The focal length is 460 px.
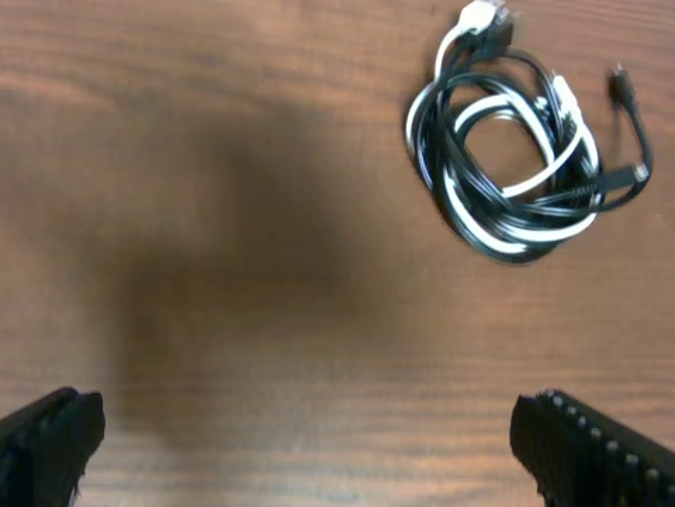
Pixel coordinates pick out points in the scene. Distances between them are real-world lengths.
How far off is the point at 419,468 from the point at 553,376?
81 mm

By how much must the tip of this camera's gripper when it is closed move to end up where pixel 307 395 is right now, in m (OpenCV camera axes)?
(-0.007, 0.028, 0.105)

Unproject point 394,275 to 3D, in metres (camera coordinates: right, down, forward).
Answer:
(0.027, 0.011, 0.223)

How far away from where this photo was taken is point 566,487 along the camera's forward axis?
81 mm

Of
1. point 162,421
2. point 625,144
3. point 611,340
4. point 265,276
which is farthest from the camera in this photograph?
point 625,144

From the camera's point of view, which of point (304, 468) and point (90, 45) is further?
point (90, 45)

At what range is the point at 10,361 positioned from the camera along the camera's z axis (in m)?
0.178

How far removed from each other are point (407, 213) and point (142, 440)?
158 millimetres

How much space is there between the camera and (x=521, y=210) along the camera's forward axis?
227 millimetres

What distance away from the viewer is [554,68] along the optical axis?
0.915ft

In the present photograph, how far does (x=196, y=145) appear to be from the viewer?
218 mm

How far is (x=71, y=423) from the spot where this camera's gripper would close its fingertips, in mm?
45

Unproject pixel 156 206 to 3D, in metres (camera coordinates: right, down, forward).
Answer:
(-0.084, -0.022, 0.207)

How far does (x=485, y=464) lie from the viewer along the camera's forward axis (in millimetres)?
210

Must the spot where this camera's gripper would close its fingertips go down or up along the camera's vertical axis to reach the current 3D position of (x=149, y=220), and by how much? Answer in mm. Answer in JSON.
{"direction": "up", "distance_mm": 49}

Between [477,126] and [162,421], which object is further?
[477,126]

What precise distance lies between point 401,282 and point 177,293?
104mm

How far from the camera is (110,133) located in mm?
211

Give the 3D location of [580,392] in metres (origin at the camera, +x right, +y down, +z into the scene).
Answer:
(0.118, 0.068, 0.228)

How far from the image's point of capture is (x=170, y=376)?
0.623 ft

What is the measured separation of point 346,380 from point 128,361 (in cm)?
9.5

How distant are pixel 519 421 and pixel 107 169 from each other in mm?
196

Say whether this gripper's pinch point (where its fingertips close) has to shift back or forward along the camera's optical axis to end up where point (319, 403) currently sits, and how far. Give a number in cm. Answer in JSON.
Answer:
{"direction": "forward", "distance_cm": 10.6}

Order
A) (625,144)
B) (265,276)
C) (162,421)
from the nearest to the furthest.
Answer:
(162,421)
(265,276)
(625,144)

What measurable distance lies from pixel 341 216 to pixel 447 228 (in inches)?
2.19

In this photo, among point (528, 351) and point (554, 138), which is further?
point (554, 138)

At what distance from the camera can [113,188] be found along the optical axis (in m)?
0.205
